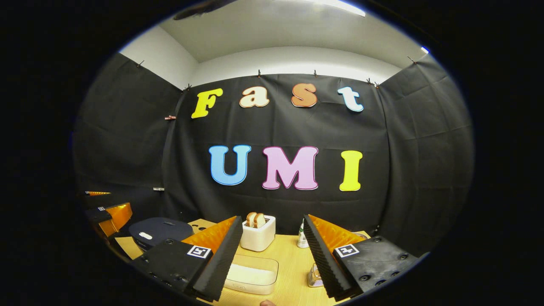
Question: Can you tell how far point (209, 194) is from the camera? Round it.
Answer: Approx. 35 inches.

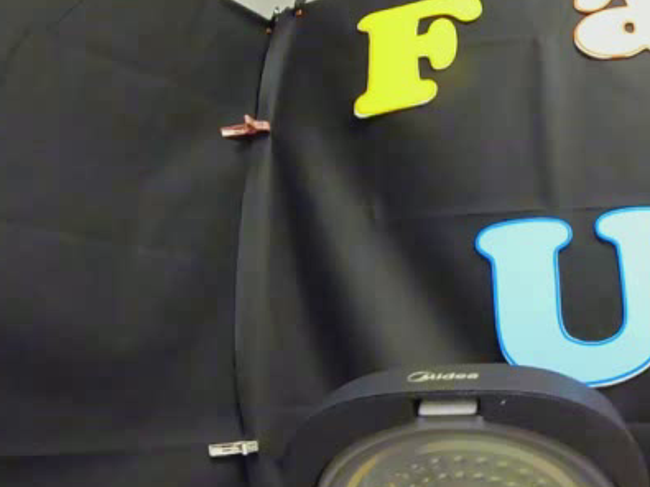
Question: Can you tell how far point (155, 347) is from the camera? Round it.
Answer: Approx. 36 inches.

